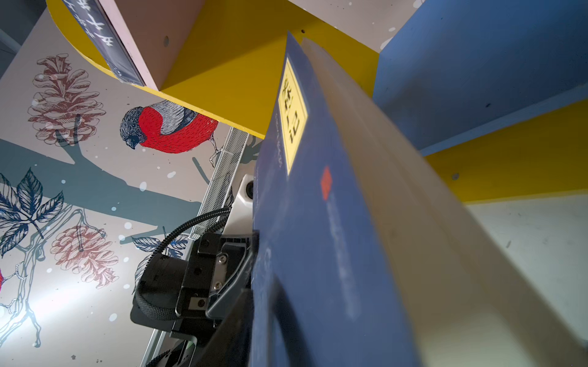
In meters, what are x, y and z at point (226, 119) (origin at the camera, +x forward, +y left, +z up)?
(0.240, 0.077, 0.066)

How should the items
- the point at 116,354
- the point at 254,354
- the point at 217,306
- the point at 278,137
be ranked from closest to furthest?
the point at 254,354, the point at 278,137, the point at 217,306, the point at 116,354

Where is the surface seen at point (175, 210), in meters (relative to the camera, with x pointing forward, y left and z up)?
(0.591, 0.336, -0.080)

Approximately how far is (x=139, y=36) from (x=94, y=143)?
1.887 feet

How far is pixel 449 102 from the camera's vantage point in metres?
0.176

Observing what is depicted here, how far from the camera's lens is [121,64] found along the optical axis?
18.9 centimetres

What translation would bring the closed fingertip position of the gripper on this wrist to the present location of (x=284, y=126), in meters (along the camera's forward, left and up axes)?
(0.033, 0.004, 0.082)

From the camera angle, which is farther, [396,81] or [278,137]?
[396,81]

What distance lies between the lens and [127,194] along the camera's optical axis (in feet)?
1.855

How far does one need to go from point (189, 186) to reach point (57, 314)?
1.300 feet

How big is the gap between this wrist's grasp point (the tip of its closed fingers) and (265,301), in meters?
0.024

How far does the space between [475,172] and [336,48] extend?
0.819 feet

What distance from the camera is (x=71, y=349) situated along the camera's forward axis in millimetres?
486

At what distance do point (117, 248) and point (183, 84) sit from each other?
1.740ft

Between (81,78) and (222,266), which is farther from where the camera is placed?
(81,78)

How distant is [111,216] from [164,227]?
0.436 feet

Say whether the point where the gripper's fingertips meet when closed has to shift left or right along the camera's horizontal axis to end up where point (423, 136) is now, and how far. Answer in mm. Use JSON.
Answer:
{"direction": "right", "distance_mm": 122}

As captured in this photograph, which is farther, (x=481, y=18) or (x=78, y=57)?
(x=78, y=57)

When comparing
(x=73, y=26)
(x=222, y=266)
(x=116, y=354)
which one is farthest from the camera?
(x=116, y=354)

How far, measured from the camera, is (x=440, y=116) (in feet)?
0.590

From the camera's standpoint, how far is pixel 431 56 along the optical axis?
0.703ft

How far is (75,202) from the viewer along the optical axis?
532mm

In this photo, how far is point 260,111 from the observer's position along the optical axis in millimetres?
254

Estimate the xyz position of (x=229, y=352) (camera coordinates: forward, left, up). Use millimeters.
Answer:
(61, 19, -48)

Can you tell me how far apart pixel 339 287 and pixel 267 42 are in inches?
11.85

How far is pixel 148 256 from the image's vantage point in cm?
55.7

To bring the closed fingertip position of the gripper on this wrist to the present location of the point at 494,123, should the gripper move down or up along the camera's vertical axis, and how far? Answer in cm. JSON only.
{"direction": "up", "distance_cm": 8.7}
